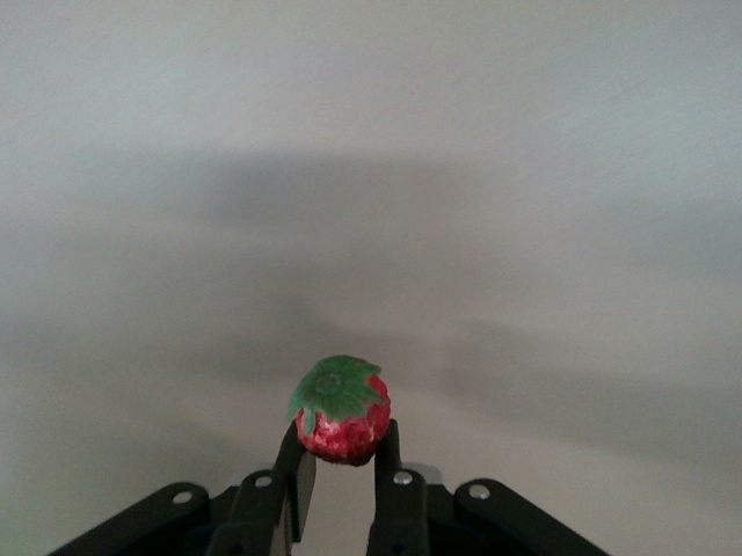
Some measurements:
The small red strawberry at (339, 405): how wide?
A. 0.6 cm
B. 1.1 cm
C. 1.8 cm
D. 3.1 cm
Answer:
D
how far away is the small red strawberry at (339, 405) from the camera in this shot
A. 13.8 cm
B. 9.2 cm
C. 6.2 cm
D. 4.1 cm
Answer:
A
